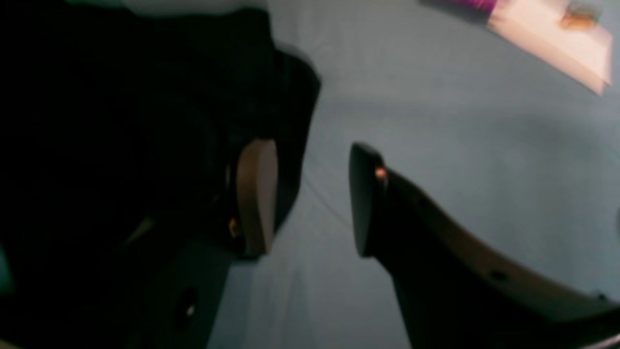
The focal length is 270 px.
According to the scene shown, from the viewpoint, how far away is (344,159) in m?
0.217

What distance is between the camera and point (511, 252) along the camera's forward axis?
0.690 feet

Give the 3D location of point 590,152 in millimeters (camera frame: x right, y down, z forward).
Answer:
(250, -20, 233)

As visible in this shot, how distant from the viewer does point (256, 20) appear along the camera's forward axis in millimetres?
232

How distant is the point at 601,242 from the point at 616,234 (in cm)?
1.7

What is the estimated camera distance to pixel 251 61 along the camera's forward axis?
203 millimetres

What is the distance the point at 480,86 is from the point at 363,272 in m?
0.196

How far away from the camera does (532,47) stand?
0.834ft

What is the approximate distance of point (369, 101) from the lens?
9.05 inches

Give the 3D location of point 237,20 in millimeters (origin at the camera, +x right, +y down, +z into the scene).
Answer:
(-62, -130, 223)

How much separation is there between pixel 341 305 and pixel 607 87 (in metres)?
0.324

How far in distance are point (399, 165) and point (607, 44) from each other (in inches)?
10.36

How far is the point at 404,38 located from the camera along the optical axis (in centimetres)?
24.6

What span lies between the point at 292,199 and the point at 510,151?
0.192 m

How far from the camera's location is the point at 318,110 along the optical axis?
0.225 m

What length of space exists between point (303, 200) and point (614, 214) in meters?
0.267

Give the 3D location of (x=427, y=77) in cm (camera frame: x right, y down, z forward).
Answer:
(10.6, -8.7, 23.9)

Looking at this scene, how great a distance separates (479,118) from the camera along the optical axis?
233 millimetres
